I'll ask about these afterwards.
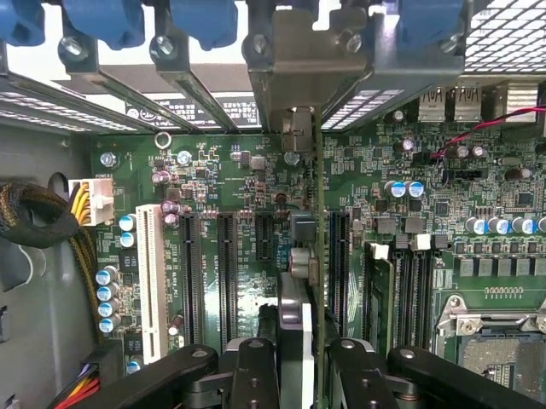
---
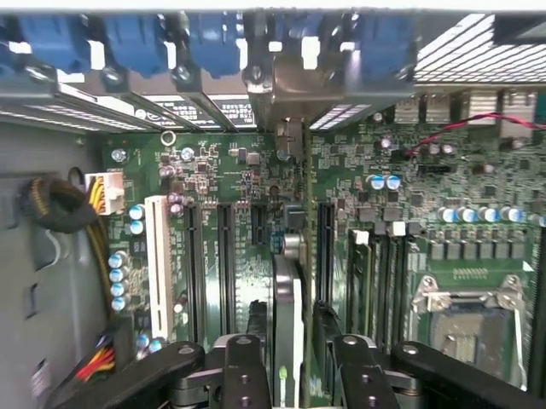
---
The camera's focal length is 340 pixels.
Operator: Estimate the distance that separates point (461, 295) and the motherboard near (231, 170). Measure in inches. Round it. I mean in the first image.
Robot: 6 inches
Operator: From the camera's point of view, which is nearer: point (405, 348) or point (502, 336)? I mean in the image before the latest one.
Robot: Point (405, 348)
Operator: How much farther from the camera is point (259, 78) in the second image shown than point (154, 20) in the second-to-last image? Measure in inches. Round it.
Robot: 1 inch
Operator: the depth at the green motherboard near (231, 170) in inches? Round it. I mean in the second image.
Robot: 8 inches
